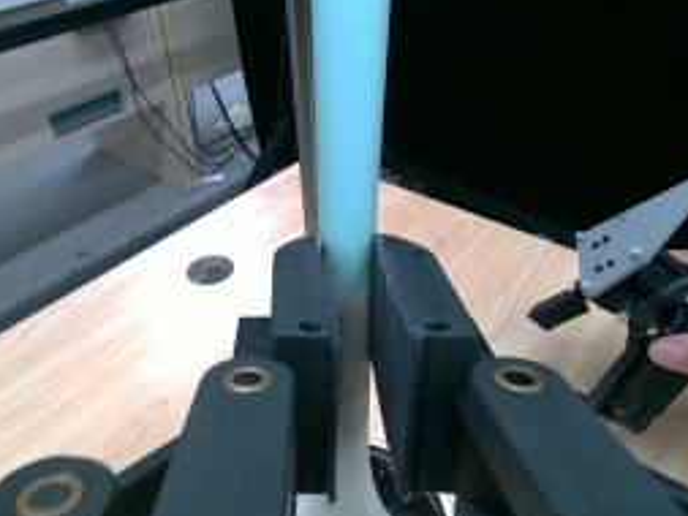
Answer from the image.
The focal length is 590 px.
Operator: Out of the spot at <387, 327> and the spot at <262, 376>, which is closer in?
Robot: It looks like the spot at <262, 376> is nearer.
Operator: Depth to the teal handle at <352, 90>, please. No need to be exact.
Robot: Its depth is about 9 centimeters.
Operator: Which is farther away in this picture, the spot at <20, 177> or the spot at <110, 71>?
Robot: I'd go with the spot at <20, 177>.
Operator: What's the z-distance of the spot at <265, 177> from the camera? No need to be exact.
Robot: The spot at <265, 177> sits about 161 centimeters away.
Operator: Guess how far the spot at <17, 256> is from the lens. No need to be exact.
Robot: Depth: 167 centimeters.
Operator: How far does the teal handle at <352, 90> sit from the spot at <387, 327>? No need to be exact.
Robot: ~4 centimeters
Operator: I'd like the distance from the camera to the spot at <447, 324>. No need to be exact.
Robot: 8 centimeters or so.
